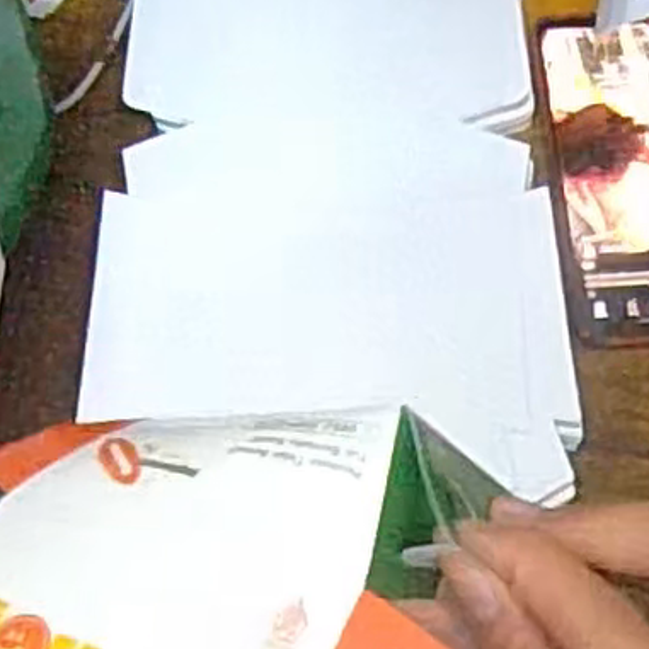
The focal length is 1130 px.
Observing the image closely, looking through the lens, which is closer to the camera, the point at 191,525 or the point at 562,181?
the point at 191,525

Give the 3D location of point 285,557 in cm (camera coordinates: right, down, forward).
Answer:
(-0.9, 5.2, 25.9)

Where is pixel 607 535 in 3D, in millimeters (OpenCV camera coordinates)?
(62, 46, 252)

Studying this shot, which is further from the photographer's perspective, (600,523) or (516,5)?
(516,5)

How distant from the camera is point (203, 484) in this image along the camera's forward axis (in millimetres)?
280

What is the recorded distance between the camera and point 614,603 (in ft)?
0.81

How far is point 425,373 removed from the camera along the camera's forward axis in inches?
18.91

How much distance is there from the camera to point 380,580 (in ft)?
0.84

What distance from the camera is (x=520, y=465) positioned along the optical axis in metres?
0.46

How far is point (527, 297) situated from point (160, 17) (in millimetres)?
223

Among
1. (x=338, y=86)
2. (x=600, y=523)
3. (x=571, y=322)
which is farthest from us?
(x=338, y=86)

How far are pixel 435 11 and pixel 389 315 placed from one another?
15.8cm

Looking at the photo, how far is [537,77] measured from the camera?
0.53m

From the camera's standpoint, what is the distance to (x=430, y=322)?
19.26 inches

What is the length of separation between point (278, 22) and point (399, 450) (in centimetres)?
32.3

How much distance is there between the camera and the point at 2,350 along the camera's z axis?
19.58 inches

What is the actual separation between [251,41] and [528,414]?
0.22 metres

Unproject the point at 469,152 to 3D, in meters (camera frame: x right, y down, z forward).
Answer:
(0.067, -0.079, 0.514)

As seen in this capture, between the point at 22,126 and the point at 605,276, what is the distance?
0.847 ft

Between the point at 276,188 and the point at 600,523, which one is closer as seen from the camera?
the point at 600,523

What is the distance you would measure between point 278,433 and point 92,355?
0.708 feet

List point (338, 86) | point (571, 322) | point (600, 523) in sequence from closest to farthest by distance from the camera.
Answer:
point (600, 523), point (571, 322), point (338, 86)

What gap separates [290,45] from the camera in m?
0.54
